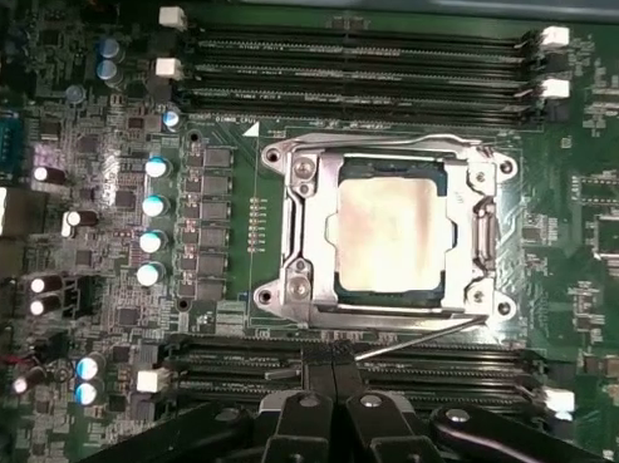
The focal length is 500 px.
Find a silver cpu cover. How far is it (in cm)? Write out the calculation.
Location: (372, 234)
Endpoints: (282, 229), (496, 233)
Size in pixels = sqrt((496 - 282)^2 + (233 - 229)^2) = 214 px
True size ≈ 8.3 cm
Depth = focal length * true size / size in pixels = 500 * 8.3 / 214 = 19.4 cm
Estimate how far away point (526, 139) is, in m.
0.202
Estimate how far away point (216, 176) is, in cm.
19.7
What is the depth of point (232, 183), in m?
0.199
